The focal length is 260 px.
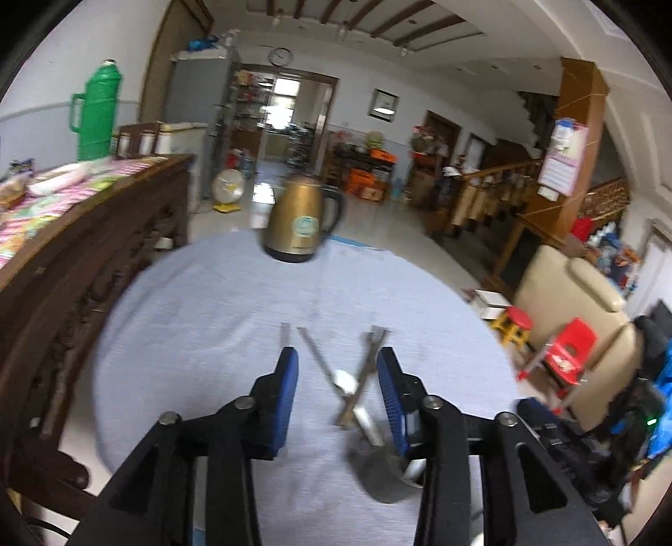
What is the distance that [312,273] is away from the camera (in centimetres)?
62.2

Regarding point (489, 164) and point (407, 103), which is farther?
point (489, 164)

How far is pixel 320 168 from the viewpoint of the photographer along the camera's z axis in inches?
169.38

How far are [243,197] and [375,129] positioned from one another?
2876 mm

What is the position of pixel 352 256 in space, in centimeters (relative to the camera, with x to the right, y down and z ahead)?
(5.0, -9.1, 75.0)

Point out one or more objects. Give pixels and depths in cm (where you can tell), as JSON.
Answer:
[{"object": "green thermos", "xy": [95, 114]}, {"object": "gold kettle", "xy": [300, 223], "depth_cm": 60.1}, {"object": "grey tablecloth", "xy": [210, 319], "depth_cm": 41.6}, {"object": "dark wooden sideboard", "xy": [84, 235]}, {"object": "white spoon", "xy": [347, 380], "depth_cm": 38.2}, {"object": "metal utensil cup", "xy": [382, 471], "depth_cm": 20.2}]

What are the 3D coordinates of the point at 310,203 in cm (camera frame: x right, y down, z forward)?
(-6.1, -20.5, 60.1)

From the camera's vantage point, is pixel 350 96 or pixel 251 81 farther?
pixel 350 96

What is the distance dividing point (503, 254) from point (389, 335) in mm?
2185

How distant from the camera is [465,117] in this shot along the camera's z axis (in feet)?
13.403

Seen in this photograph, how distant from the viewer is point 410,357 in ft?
1.510

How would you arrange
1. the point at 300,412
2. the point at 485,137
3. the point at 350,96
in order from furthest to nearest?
the point at 485,137, the point at 350,96, the point at 300,412

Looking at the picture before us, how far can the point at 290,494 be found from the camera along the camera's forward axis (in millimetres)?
220

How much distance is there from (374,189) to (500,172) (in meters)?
2.121

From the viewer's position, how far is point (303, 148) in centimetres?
429.8

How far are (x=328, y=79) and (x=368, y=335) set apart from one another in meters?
4.673

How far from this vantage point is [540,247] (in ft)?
4.912

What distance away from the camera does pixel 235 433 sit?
0.066 metres
